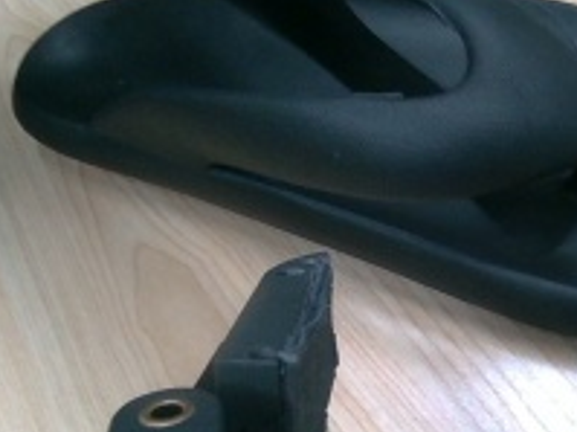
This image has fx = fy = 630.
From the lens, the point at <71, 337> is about 0.217 m away.
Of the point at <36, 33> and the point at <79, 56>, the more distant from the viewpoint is the point at <36, 33>.
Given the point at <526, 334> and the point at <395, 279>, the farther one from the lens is the point at <395, 279>.
